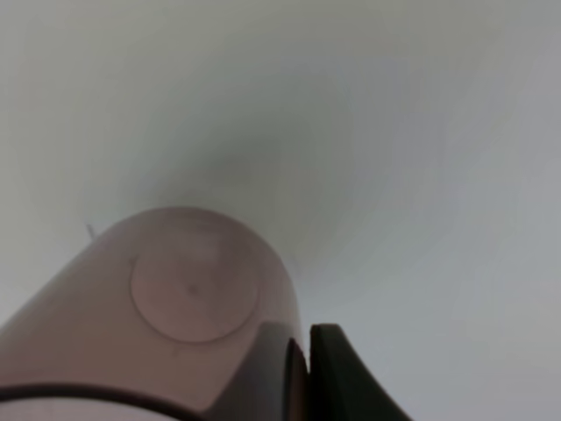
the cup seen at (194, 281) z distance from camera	17.7 cm
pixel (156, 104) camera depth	17.1 cm
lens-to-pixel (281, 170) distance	17.7 cm
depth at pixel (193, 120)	17.2 cm
